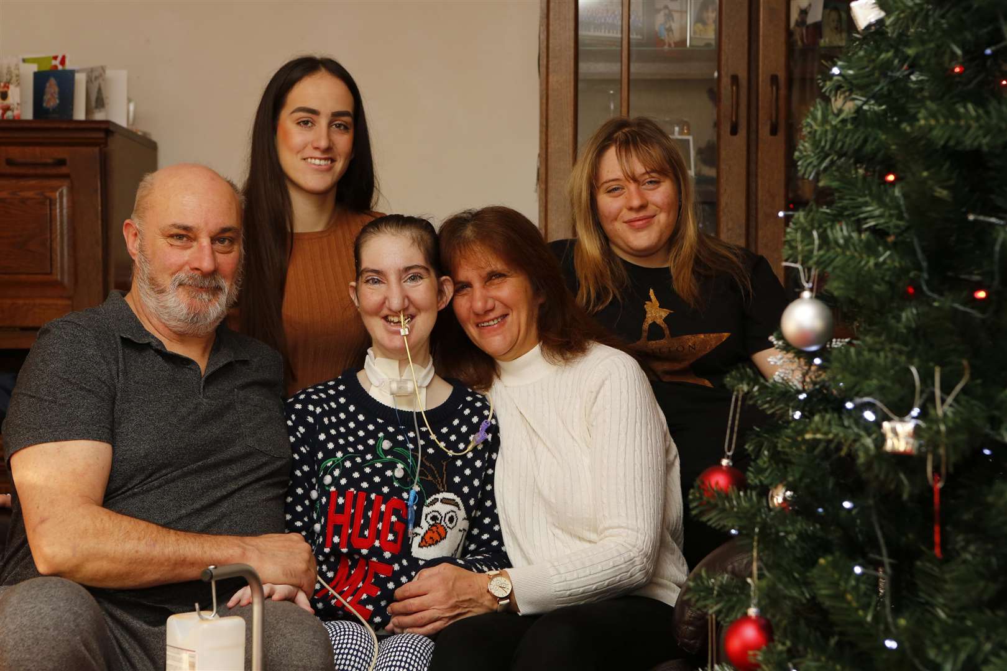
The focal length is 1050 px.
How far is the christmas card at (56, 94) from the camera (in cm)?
307.8
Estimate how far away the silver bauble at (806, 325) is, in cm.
116.9
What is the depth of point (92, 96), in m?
3.16
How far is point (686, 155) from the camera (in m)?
3.21
